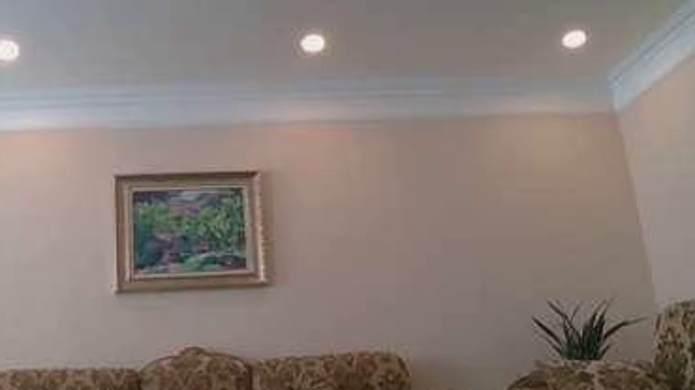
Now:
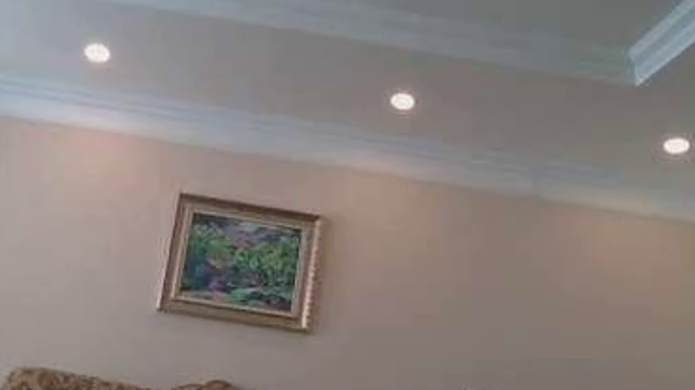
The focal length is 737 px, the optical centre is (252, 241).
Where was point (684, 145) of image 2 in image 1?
[582, 37]
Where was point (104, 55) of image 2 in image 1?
[12, 51]
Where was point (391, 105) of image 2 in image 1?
[302, 49]
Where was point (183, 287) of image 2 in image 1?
[137, 266]
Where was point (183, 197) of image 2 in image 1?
[119, 179]
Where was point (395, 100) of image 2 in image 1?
[305, 43]
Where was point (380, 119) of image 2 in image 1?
[294, 65]
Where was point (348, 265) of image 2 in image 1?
[293, 213]
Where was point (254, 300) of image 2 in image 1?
[209, 265]
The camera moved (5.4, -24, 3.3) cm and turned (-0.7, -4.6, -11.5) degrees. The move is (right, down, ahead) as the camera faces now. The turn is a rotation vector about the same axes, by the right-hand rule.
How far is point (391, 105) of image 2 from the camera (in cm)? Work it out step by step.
Same point in image 1: (302, 49)
Lens distortion: small
With the camera's turn undone = (302, 49) rotated by (0.7, 4.6, 11.5) degrees = (401, 57)
Disparity in y = 57 − 105 = -48 px
Pixels from centre = 57 − 241 = -184 px
Depth = (focal length × move down − pixels from centre × move ahead) ÷ disparity = (737 × (-24) − (-184) × 3.3) ÷ (-48) = (-17688 − (-607.2)) ÷ (-48) = -17080.8 ÷ (-48) = 355.8 cm
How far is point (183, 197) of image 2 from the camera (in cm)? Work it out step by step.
Same point in image 1: (119, 179)
Lens distortion: small
With the camera's turn undone = (119, 179) rotated by (0.7, 4.6, 11.5) degrees = (195, 151)
Disparity in y = 151 − 197 = -46 px
Pixels from centre = 151 − 241 = -90 px
Depth = (focal length × move down − pixels from centre × move ahead) ÷ disparity = (737 × (-24) − (-90) × 3.3) ÷ (-46) = (-17688 − (-297)) ÷ (-46) = -17391 ÷ (-46) = 378.1 cm
